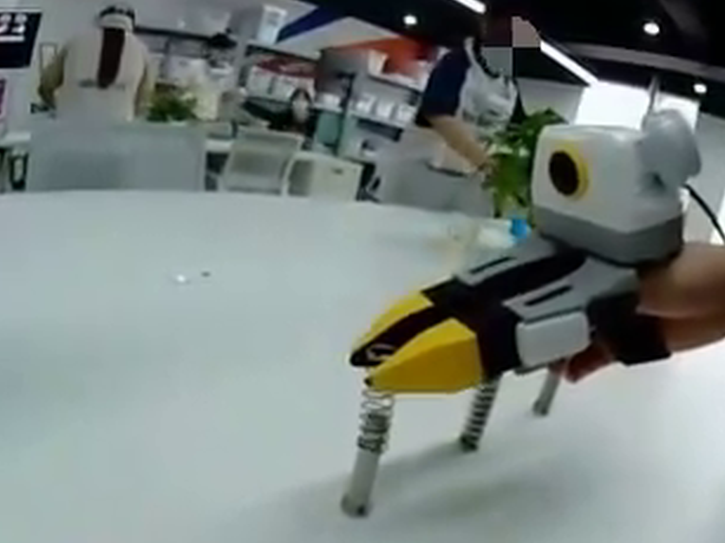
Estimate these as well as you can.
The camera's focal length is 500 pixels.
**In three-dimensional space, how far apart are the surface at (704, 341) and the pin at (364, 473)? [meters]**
Estimated: 0.211 m.

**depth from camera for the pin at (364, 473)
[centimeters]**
Around 23.1 cm.

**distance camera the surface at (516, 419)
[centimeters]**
Close to 36.3 cm.

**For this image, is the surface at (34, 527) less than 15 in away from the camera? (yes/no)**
Yes

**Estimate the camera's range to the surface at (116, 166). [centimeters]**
Its depth is about 107.4 cm.

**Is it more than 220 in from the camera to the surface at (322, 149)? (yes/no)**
No

